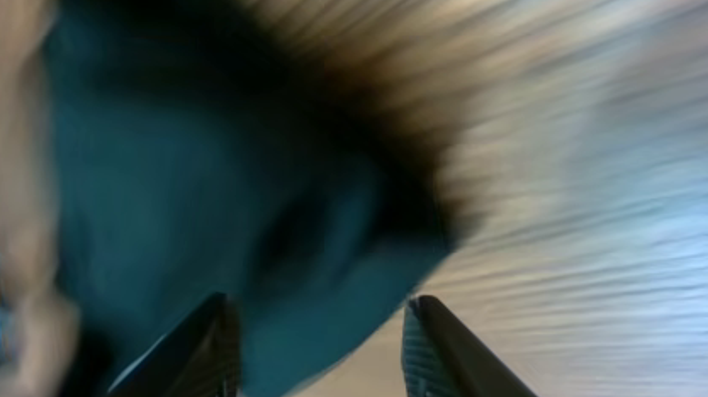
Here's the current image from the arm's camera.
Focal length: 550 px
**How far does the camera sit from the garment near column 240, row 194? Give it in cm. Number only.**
20

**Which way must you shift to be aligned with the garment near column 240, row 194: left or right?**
left

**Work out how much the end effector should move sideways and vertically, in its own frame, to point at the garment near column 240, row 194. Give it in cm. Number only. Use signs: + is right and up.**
[-3, -4]

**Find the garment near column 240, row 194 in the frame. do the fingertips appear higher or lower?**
lower

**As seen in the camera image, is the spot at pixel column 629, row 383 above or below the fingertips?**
below

